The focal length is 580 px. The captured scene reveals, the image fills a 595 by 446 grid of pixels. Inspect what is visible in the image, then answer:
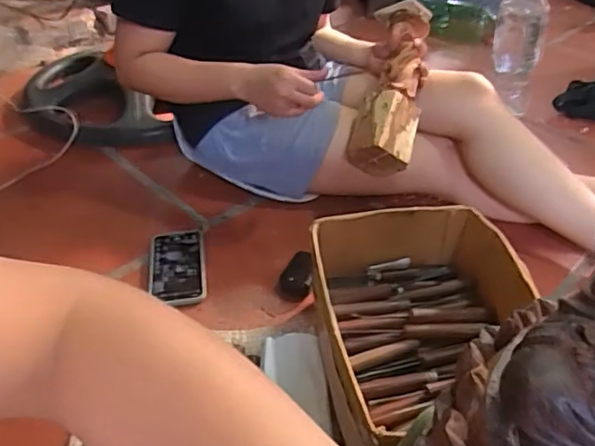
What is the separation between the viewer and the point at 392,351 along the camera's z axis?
0.709 meters

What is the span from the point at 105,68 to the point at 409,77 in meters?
0.655

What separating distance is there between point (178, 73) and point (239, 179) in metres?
0.213

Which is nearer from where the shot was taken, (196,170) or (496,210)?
(496,210)

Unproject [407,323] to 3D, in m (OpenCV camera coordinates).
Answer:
(0.139, 0.126, 0.721)

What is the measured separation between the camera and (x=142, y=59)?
89.8 centimetres

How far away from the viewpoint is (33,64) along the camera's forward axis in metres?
1.395

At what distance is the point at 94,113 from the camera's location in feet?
4.052

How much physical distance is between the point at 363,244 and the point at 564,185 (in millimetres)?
372

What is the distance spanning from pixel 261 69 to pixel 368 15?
1.043 meters

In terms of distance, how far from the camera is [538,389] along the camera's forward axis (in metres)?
0.234

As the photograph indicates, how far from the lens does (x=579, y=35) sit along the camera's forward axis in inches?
63.70

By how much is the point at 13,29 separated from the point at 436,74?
3.286ft

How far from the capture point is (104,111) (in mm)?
1224

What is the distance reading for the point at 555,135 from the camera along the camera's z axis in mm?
1270

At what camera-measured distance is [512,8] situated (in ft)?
3.686

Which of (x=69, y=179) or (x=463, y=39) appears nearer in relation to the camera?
(x=69, y=179)

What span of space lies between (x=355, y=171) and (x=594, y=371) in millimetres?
770

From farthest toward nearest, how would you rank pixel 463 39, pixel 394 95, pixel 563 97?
pixel 463 39
pixel 563 97
pixel 394 95

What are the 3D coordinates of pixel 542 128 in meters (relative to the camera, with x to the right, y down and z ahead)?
(0.564, -0.219, 1.273)

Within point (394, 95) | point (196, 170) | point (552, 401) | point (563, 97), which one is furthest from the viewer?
point (563, 97)

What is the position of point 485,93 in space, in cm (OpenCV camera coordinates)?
(31.1, -21.5, 92.3)
